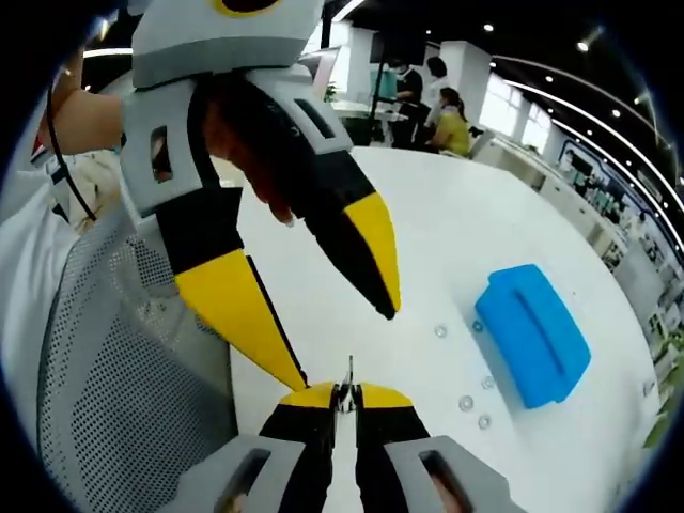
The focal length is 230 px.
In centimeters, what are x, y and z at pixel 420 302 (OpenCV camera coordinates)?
(8.6, 3.5, 24.8)

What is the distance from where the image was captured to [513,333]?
0.19 m

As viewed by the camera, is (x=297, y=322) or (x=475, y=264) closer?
(x=297, y=322)

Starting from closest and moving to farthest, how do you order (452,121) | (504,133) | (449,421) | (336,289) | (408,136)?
(449,421), (336,289), (452,121), (408,136), (504,133)

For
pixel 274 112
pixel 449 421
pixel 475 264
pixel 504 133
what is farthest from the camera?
pixel 504 133

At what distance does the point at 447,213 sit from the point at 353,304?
29.2 centimetres

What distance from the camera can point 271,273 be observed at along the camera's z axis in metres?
0.26

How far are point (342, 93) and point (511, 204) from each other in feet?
13.27

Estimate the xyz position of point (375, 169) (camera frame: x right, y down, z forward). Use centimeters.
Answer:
(7.5, -25.6, 51.4)

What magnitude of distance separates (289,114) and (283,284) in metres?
0.20

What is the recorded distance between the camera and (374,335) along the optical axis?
216mm

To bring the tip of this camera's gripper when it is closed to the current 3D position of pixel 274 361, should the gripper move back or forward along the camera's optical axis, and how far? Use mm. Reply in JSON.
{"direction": "back", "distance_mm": 57}

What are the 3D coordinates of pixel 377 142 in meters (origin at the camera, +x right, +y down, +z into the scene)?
(0.344, -1.371, 2.081)

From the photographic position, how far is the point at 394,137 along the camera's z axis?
78.99 inches

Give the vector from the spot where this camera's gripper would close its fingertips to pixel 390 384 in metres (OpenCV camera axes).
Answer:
(0.037, 0.038, 0.056)

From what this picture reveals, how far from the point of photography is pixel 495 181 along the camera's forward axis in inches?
25.30

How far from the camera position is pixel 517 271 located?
230 mm

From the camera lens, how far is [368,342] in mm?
209

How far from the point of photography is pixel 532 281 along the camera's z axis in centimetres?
24.3

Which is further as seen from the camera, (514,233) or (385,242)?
(514,233)

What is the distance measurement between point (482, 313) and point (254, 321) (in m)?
0.26

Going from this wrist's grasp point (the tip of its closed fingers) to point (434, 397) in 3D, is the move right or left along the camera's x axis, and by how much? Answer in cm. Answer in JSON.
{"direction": "right", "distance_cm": 7.8}

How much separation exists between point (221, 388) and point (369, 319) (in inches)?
6.32

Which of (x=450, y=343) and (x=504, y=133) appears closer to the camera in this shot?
(x=450, y=343)

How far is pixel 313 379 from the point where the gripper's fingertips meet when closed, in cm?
7.0

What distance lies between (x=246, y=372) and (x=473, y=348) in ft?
0.76

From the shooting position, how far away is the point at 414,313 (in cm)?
23.6
